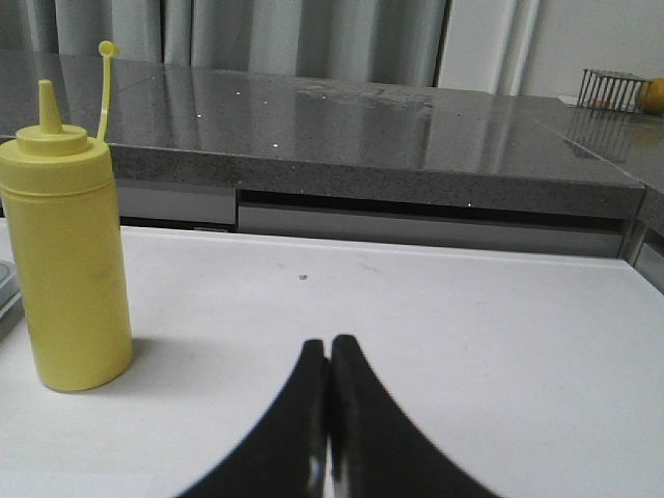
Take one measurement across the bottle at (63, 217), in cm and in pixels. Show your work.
Real span ≈ 18.4 cm
Edges: (58, 106), (72, 390)
Apparent span = √((72 − 58)² + (390 − 106)²) = 284 px
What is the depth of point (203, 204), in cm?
59.2
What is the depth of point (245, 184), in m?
0.564
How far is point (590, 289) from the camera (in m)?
0.542
